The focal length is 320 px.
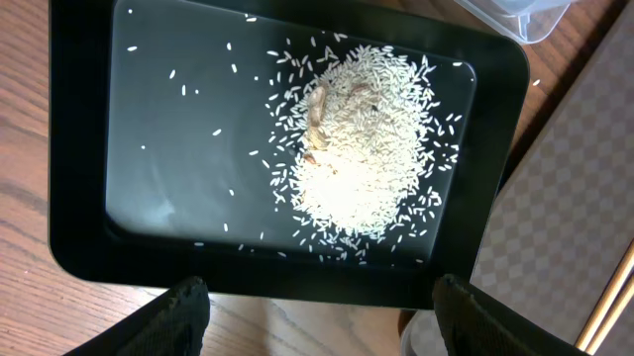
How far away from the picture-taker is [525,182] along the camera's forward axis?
258 mm

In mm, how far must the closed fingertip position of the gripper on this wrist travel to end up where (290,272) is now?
149

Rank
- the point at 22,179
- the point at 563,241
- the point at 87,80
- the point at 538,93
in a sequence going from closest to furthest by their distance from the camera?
the point at 87,80 → the point at 22,179 → the point at 538,93 → the point at 563,241

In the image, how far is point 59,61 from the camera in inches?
6.64

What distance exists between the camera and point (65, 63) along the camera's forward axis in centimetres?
17.3

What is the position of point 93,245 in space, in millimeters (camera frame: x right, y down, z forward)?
(-149, 45, 211)

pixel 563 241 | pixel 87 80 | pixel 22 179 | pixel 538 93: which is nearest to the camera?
pixel 87 80

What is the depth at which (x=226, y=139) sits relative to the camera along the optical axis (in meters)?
0.221

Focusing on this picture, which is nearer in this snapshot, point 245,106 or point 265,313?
point 245,106

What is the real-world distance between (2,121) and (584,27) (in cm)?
40.8

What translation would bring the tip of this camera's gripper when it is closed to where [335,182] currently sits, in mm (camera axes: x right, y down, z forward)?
(12, -31, 140)

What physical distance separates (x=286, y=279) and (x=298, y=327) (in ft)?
0.213

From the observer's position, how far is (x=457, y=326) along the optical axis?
0.273 ft

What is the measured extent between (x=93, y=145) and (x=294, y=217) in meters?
0.140

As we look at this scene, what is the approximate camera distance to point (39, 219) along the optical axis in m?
0.219

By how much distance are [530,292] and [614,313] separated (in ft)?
0.312

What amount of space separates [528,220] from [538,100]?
97 mm

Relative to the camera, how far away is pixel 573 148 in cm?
25.6

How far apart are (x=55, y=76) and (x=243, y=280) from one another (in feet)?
0.524

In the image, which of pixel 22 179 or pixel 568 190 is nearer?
pixel 22 179

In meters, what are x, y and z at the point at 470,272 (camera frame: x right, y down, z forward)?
(0.106, 0.066, 0.226)

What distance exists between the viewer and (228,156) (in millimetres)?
224

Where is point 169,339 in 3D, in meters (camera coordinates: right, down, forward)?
(-0.036, 0.039, 0.078)

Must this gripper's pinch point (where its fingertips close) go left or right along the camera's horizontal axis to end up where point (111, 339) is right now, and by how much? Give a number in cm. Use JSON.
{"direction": "left", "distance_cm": 3.8}

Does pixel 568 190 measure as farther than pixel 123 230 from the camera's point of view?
Yes

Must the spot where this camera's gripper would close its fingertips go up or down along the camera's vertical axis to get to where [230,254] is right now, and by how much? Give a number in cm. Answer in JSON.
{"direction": "down", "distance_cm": 2.3}

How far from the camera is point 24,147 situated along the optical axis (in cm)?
20.8
